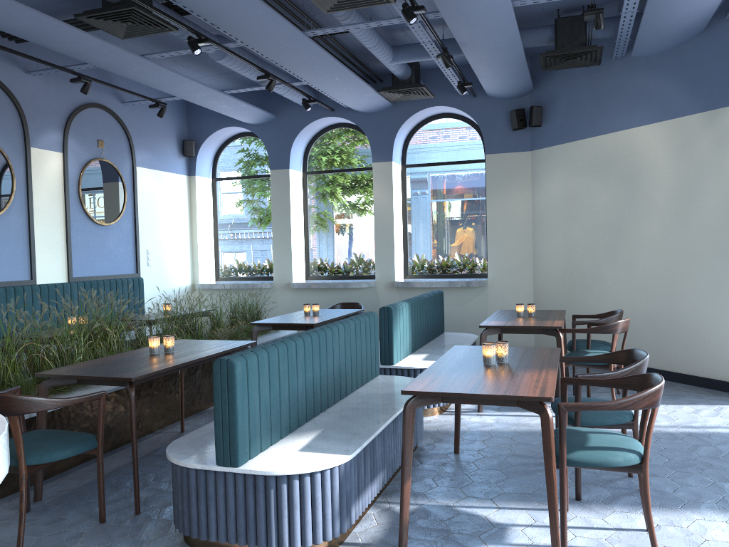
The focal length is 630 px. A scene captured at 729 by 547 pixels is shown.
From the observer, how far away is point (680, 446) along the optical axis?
14.5 ft

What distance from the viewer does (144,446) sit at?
187 inches

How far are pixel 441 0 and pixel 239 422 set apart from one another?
3798 millimetres

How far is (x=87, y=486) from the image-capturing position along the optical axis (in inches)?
155

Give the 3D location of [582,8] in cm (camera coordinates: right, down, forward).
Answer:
(229, -277, 661)

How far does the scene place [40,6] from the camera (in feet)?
20.2

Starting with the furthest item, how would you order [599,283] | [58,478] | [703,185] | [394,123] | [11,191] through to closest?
[394,123], [599,283], [11,191], [703,185], [58,478]

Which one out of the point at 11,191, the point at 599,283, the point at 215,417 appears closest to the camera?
the point at 215,417

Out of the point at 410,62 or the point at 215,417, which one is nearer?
the point at 215,417

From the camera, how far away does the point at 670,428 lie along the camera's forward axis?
486 centimetres

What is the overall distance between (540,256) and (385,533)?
568 cm

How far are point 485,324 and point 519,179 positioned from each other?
134 inches

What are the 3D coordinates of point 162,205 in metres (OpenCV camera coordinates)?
(-2.96, -1.00, 9.26)

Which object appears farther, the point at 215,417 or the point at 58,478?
the point at 58,478

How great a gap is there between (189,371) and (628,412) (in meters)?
3.63

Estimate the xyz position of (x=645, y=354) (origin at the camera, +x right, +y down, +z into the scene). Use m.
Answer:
(1.63, 0.47, 3.66)

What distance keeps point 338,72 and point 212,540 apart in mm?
5358

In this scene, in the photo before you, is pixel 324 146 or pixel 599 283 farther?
pixel 324 146

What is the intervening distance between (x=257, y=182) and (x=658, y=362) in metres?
6.39

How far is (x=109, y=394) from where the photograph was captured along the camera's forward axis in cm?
462

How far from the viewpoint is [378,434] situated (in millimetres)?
3530

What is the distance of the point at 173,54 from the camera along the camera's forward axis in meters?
6.45

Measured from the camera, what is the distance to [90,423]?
4.43 metres
